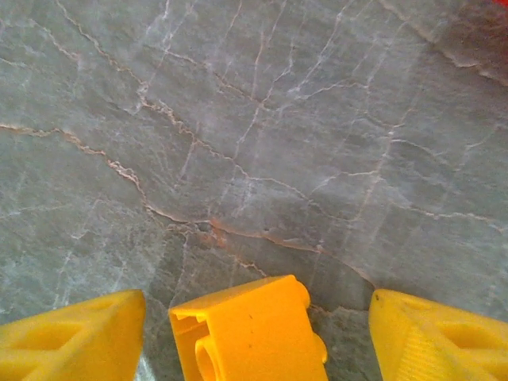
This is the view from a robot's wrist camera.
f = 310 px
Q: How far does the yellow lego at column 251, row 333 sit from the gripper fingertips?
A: Close to 1.6 cm.
